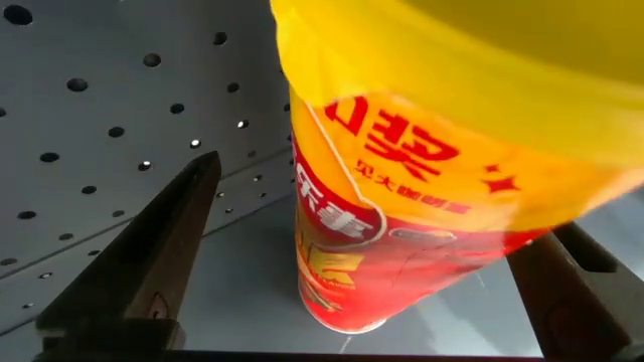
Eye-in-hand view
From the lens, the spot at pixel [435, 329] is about 19.7 cm away.
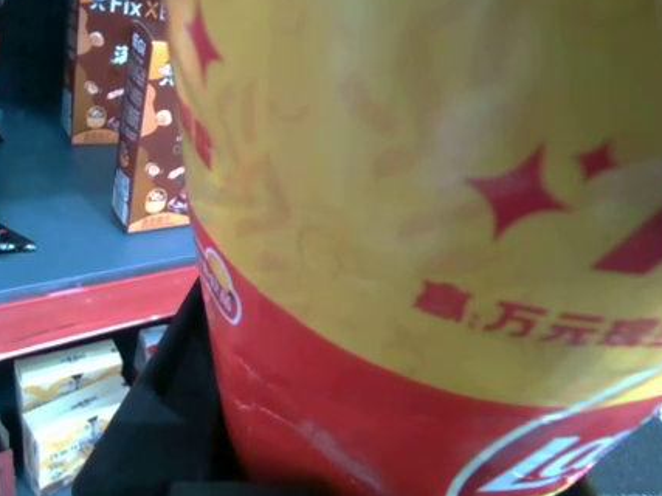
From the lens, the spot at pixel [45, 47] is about 49.0 cm away.
